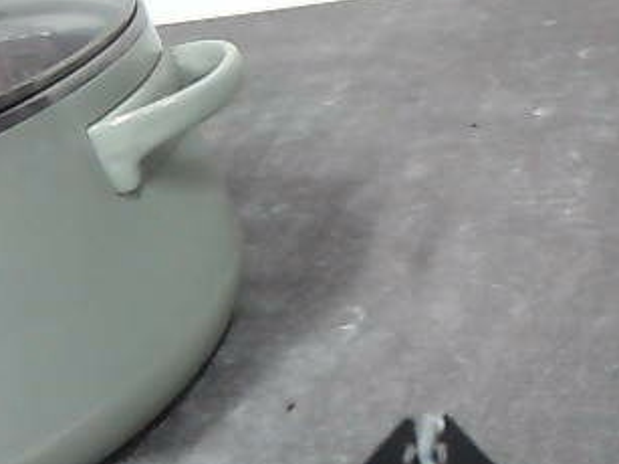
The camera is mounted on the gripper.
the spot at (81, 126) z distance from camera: 29.9 cm.
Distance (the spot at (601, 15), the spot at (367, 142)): 20.9 cm.
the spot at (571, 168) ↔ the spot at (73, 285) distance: 25.6 cm.
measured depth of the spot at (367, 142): 53.8 cm.
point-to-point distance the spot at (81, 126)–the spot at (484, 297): 17.1 cm.
